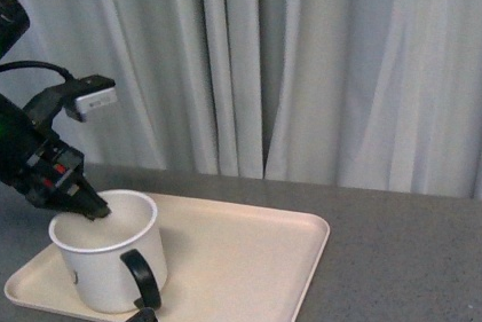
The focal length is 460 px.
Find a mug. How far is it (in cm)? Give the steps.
Pixel: (103, 251)
Endpoints: (69, 274), (159, 229)
Size in the image = √((159 − 69)² + (274 − 229)²) = 101 px
Real size ≈ 8.9 cm
Depth = focal length × real size ÷ size in the image = 460 × 8.9 ÷ 101 = 40.5 cm
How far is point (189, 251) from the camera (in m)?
0.53
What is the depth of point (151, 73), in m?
0.65
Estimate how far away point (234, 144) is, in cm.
66.3
